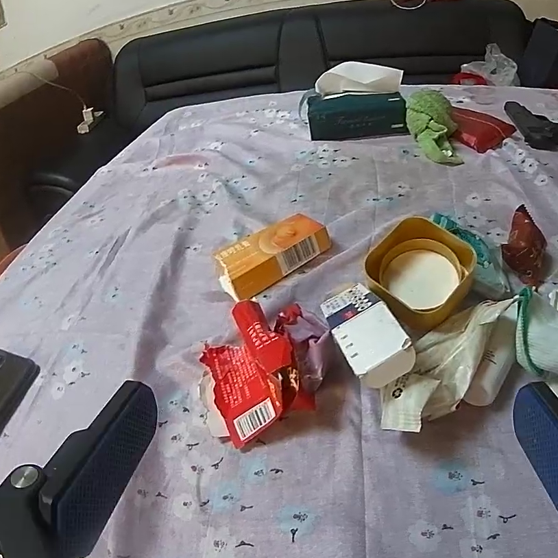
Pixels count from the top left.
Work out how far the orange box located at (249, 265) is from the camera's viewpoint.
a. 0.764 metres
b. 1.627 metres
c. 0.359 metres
c. 0.359 metres
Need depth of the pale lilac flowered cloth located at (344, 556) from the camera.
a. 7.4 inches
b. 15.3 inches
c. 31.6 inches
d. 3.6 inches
a. 7.4 inches
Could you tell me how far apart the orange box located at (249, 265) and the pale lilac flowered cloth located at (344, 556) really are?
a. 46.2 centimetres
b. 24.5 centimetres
b. 24.5 centimetres
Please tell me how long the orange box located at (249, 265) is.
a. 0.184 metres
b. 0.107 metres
b. 0.107 metres
